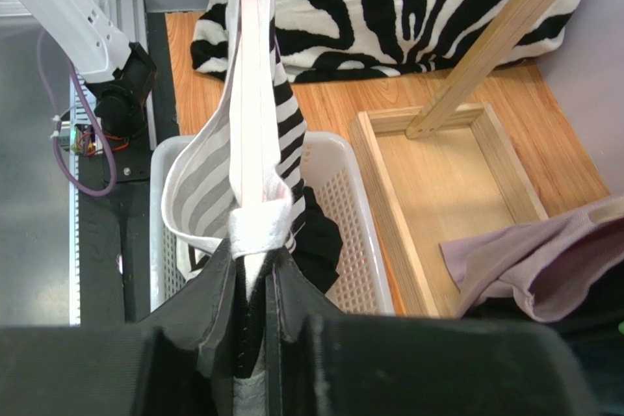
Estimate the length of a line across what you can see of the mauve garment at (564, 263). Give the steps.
Physical span ≈ 7.0 cm
Edges: (552, 217), (577, 306)
Span in pixels = √((577 - 552)² + (306 - 217)²) = 92 px
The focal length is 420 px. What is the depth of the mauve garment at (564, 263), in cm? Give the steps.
Distance from the camera = focal length × physical span / span in pixels = 420 × 7.0 / 92 = 32.0 cm
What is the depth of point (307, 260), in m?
0.52
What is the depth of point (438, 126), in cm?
68.3
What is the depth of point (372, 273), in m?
0.49
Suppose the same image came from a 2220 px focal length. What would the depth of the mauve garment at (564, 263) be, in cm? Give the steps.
Distance from the camera = focal length × physical span / span in pixels = 2220 × 7.0 / 92 = 168.9 cm
